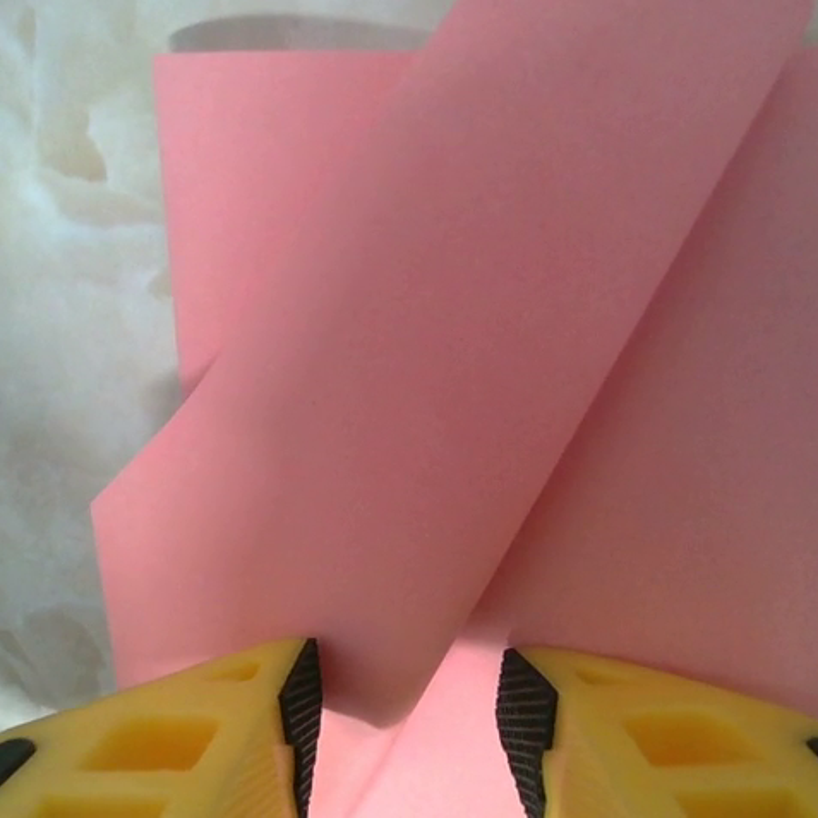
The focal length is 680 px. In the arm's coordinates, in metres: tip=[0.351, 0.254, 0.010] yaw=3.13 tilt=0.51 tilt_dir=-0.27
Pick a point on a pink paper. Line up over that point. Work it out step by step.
Pink paper: pixel (340, 487)
Spot straight below the gripper: (423, 668)
Gap right in the image ≈ -0.010 m
Gap up in the image ≈ 0.026 m
Image right, in the arm's axes = (cos(yaw), sin(yaw)) = (cos(3.13), sin(3.13)) = (-1.000, 0.012)
Image up, in the arm's axes = (-sin(yaw), cos(yaw)) = (-0.012, -1.000)
Move = gap right × image right + gap up × image up = -0.010 × (-1.000, 0.012) + 0.026 × (-0.012, -1.000) = (0.010, -0.026) m
Goal = tip + move = (0.351, 0.254) + (0.010, -0.026) = (0.361, 0.228) m
Length of the move = √(0.010² + (-0.026)²) = 0.028 m
Lined up to begin with (within 0.02 m)? 0.028 ≥ 0.02, so no
